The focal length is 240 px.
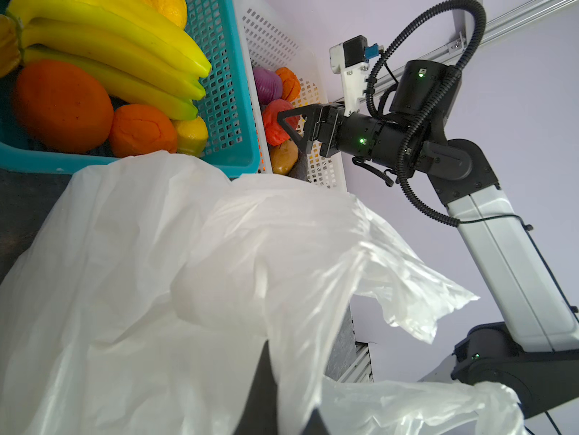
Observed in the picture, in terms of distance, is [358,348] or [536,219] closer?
[536,219]

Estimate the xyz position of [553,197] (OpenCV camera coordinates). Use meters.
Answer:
(0.580, -0.041, 0.575)

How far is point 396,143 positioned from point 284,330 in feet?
1.026

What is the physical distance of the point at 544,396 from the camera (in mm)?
286

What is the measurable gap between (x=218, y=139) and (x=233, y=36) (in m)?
0.131

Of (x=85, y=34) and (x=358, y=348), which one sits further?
(x=358, y=348)

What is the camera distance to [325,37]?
22.43 inches

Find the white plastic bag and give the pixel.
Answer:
(148, 282)

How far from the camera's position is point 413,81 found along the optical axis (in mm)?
311

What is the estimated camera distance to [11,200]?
20.6cm

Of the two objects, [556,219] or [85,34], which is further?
[556,219]

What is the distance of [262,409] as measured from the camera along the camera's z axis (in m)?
0.061

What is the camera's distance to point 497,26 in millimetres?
598

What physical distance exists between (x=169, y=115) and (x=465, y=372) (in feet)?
1.575

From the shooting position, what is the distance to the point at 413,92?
0.312m

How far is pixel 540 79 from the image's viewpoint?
1.913ft

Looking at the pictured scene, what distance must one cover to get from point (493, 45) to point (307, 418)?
86.9 centimetres

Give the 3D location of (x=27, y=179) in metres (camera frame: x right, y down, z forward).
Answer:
(-0.250, -0.034, 0.216)
